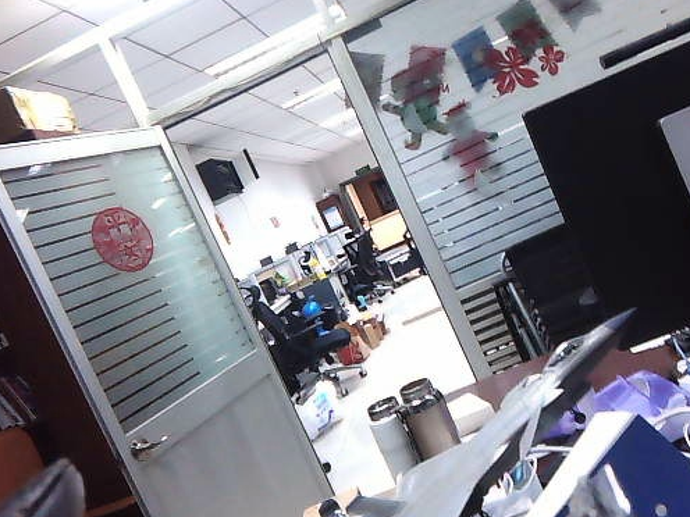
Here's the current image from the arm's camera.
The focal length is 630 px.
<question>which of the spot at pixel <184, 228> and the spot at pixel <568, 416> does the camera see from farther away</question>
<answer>The spot at pixel <184, 228>.</answer>
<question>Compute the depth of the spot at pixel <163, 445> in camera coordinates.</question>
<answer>8.0 feet.</answer>
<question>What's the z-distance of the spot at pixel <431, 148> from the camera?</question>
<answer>8.8 feet.</answer>
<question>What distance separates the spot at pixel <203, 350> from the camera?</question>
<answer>9.1 feet.</answer>
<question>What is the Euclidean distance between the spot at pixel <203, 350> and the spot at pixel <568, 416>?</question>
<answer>6.5 feet.</answer>
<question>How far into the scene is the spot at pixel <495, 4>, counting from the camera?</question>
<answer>8.3 feet.</answer>
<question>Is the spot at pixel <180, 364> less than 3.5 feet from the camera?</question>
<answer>Nope.</answer>
